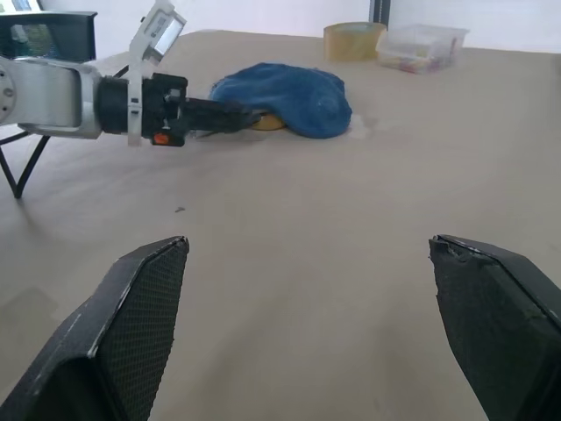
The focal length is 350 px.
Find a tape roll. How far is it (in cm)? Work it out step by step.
Pixel: (351, 41)
Edge pixels: (323, 41), (377, 41)
Apparent size = 377 - 323 = 54 px
Real size: about 9.8 cm
Distance from the camera = focal length * real size / apparent size = 350 * 9.8 / 54 = 63.5 cm
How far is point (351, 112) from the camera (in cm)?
39.3
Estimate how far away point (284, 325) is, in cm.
18.0
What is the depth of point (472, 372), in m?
0.076
